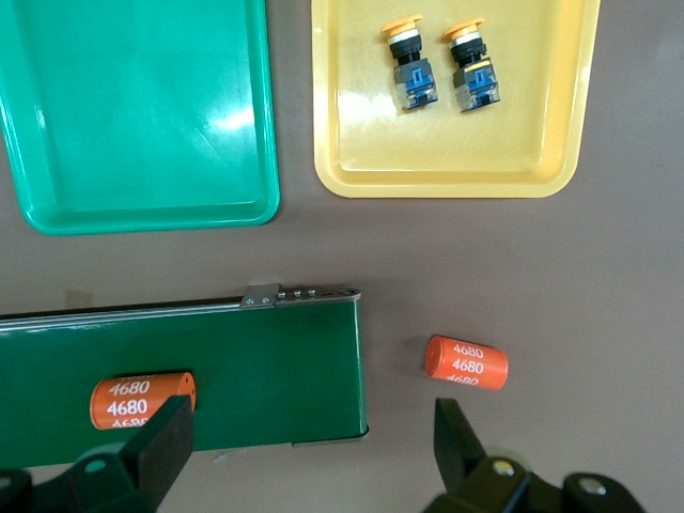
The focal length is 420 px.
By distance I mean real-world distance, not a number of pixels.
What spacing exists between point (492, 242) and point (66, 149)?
17.90 inches

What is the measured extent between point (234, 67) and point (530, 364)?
1.540ft

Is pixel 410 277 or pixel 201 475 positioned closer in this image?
pixel 410 277

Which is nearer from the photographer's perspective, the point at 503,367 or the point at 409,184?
the point at 409,184

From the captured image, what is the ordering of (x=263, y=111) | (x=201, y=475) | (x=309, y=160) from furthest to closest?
(x=201, y=475)
(x=309, y=160)
(x=263, y=111)

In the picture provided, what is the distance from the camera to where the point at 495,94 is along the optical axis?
0.39m

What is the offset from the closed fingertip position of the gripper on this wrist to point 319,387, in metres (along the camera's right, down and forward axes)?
(-0.015, 0.070, 0.251)

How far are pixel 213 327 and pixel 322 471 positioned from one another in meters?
0.26

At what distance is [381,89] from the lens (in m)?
0.41

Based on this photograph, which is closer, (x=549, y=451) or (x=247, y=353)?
(x=247, y=353)

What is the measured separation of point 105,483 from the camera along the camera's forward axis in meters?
0.10

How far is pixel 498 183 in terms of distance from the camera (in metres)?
0.42

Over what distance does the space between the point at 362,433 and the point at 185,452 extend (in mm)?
321

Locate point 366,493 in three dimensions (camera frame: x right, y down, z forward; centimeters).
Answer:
(2.8, 30.5, 53.4)

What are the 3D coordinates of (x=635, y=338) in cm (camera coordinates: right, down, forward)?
(35.3, 9.7, 49.7)

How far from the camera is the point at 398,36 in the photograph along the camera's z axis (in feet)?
1.22

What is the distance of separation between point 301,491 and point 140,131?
46.6 centimetres

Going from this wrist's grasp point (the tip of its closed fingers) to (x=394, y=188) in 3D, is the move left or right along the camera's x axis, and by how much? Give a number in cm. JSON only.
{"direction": "right", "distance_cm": 6.1}

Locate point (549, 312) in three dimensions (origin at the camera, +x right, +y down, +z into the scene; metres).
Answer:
(0.241, 0.064, 0.484)

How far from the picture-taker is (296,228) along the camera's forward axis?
444 mm

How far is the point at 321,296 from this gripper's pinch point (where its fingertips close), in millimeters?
239

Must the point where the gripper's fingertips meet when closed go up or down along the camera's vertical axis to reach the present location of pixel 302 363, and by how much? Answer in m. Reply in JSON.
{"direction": "down", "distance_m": 0.044}

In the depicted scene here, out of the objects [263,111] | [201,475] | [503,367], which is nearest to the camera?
[263,111]

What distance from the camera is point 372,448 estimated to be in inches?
20.37

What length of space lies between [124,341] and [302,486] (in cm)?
29.8

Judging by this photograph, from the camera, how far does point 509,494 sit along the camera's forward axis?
0.10 m

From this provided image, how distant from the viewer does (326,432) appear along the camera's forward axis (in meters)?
0.43
